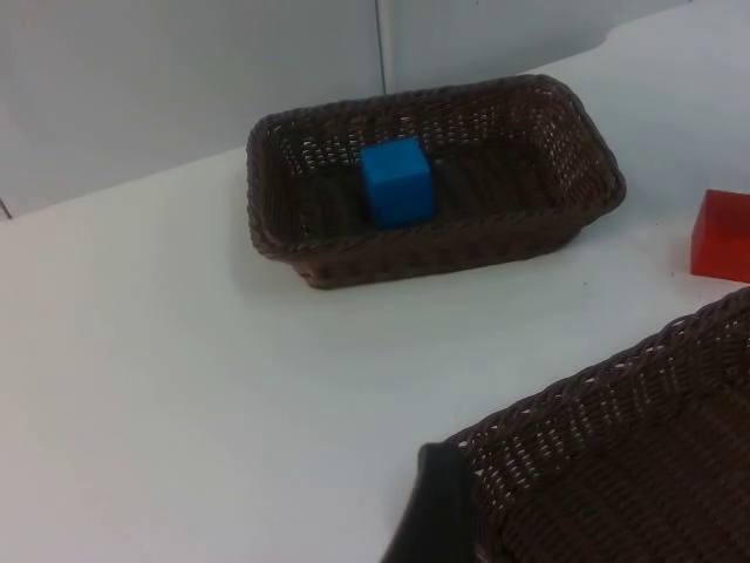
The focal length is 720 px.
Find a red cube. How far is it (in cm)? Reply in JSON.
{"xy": [723, 235], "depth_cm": 54.2}
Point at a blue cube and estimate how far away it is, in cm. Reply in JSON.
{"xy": [397, 181], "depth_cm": 58.4}
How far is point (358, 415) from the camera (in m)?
0.515
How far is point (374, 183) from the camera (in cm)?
58.3
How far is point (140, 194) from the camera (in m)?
0.708
